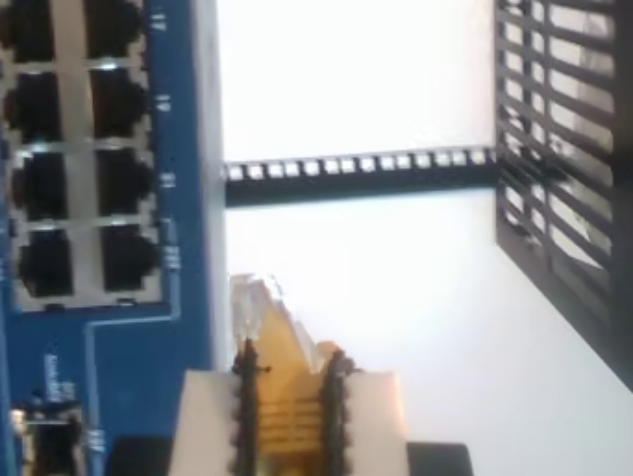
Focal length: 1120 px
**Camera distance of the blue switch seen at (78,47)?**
The image puts the blue switch seen at (78,47) at a depth of 19.1 centimetres.

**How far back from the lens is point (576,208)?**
The depth of point (576,208) is 49.4 centimetres.

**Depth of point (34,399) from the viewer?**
Point (34,399) sits 20.6 centimetres from the camera.

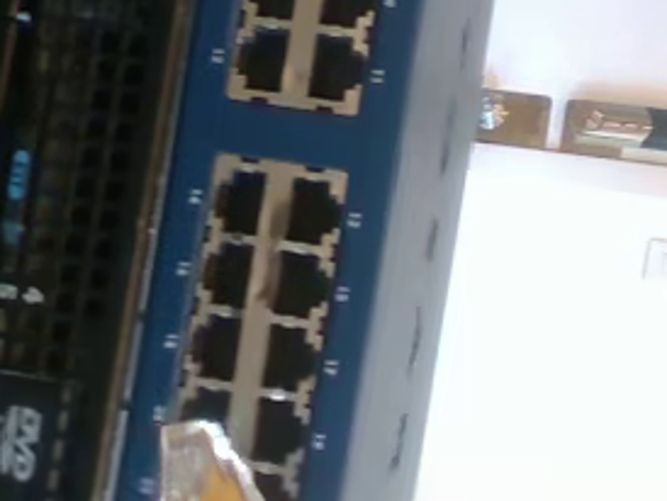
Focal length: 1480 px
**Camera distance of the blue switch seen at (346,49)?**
The image puts the blue switch seen at (346,49) at a depth of 28.4 centimetres.

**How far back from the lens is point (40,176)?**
The depth of point (40,176) is 27.7 centimetres.

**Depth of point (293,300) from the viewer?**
Point (293,300) sits 28.1 centimetres from the camera.

